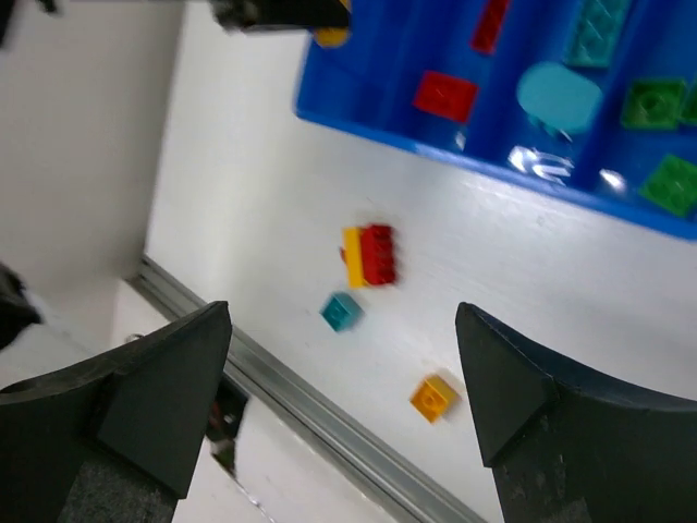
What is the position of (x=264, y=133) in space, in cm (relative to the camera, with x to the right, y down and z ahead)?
(-12.3, -16.4, 55.9)

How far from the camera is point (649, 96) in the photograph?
29.2 centimetres

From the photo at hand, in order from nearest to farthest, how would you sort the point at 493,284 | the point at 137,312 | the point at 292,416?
the point at 493,284, the point at 292,416, the point at 137,312

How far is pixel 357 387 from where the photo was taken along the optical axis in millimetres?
484

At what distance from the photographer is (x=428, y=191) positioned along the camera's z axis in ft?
1.381

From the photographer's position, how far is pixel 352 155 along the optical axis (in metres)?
0.475

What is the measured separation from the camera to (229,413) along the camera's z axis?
611 millimetres

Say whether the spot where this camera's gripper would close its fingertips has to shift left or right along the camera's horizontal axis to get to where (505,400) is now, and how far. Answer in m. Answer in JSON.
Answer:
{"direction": "right", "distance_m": 0.041}

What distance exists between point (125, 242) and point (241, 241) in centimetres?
32.1

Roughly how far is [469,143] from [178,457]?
0.298 m

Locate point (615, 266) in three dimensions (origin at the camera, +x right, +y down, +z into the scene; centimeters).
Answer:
(19.9, 0.6, 32.7)

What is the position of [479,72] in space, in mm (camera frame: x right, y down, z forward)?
(108, -166, 379)

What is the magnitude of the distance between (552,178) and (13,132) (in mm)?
707

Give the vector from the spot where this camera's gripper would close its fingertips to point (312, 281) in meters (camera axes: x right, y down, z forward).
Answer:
(-0.050, 0.009, 0.370)

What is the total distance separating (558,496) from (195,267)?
660 millimetres

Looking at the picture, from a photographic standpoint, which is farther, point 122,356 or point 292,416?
point 292,416

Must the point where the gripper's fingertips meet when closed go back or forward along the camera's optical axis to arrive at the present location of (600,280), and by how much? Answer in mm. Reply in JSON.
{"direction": "forward", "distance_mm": 185}

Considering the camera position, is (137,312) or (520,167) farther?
(137,312)

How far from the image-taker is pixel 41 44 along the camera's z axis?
0.589m

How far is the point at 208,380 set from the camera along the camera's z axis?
129 mm

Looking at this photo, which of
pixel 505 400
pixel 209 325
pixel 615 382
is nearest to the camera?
pixel 615 382

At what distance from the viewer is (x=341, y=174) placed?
48.5 centimetres

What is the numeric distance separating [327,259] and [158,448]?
407 mm

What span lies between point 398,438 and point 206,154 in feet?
1.564

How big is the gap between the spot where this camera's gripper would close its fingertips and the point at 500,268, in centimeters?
26.8

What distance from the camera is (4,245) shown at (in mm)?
644

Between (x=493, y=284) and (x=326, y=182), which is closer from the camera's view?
(x=493, y=284)
